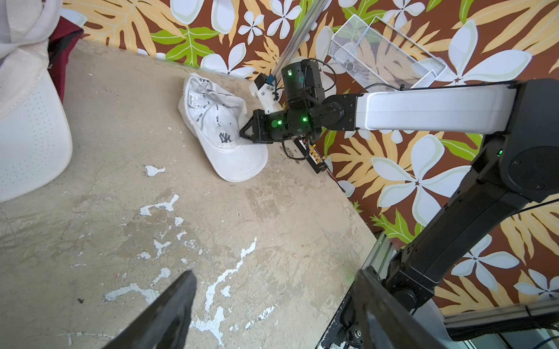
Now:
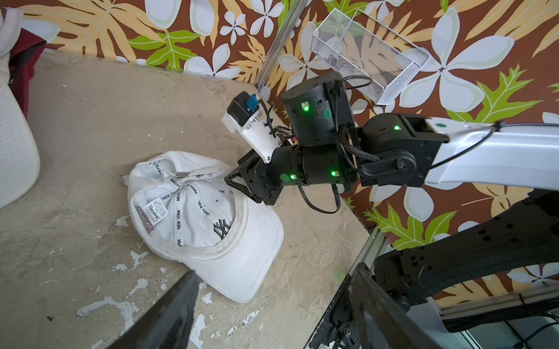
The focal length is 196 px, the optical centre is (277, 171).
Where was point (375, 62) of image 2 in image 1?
[390, 69]
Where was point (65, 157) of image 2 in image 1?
[92, 144]
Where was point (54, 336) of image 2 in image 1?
[85, 318]
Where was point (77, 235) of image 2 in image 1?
[104, 221]
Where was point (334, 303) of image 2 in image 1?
[344, 305]
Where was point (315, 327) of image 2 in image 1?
[327, 326]
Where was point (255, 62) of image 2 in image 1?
[268, 63]
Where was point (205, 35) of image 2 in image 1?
[224, 33]
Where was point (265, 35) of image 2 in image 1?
[281, 36]
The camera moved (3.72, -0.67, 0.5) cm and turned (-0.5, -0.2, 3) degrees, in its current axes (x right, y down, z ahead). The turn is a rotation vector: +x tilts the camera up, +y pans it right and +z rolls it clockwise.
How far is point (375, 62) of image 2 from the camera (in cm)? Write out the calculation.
Match in image 1: (390, 69)
Lens distortion: small, but non-square pixels can throw off triangulation
Estimated depth: about 59.9 cm
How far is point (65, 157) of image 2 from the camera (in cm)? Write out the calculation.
Match in image 1: (92, 144)
Lens distortion: small
Without the rotation = (92, 144) rotated by (0.5, 0.2, -3) degrees = (92, 152)
Disparity in x = 92 - 65 = 27 px
Pixels from centre = 92 - 277 = -185 px
Depth = (focal length * move right - pixels from centre * move ahead) / disparity = (196 * 3.72 - (-185) * 0.5) / 27 = (729.12 - (-92.5)) / 27 = 821.62 / 27 = 30.4 cm
